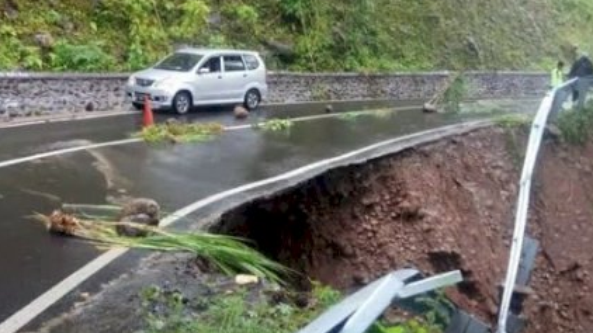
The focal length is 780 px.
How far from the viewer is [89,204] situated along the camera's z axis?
347 inches

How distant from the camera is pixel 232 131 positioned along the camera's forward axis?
628 inches

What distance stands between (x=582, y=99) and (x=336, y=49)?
550 inches

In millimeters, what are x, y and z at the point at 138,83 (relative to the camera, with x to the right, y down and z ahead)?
(-3836, -2015, 18938)

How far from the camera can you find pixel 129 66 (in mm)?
21147

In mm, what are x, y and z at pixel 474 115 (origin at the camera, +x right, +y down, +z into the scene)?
(4682, -1333, 20417)

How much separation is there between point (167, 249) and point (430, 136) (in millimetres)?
8223

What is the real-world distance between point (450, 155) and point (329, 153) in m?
2.18

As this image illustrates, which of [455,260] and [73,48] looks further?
[73,48]

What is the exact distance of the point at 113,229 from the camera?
7691 mm

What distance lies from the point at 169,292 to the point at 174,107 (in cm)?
1330

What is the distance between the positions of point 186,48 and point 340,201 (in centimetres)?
1187

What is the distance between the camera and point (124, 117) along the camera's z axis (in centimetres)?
1778

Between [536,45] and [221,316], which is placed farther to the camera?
[536,45]

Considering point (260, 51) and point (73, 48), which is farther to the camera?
point (260, 51)

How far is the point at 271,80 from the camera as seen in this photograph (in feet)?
79.5

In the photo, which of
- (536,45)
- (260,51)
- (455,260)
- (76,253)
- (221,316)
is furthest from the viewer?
(536,45)

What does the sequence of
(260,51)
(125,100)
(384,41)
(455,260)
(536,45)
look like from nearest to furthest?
1. (455,260)
2. (125,100)
3. (260,51)
4. (384,41)
5. (536,45)

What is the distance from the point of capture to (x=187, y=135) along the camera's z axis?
14.6m

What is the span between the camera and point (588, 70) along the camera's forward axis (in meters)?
20.9

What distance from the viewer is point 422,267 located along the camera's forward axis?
10890 millimetres

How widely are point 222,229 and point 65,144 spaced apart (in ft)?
18.4

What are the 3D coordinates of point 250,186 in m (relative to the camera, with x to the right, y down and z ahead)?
(-0.60, 0.26, 10.28)
